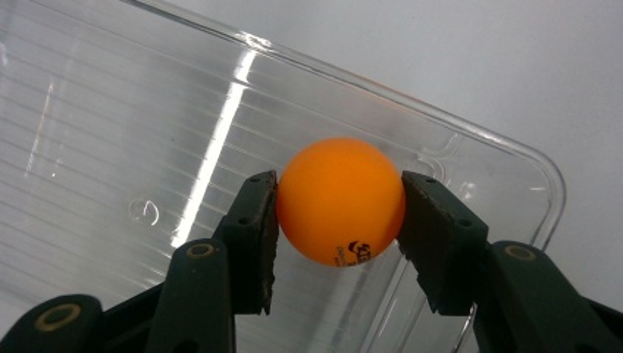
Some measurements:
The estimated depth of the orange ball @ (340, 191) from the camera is 7.7 cm.
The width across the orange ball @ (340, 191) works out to 3.4 cm.
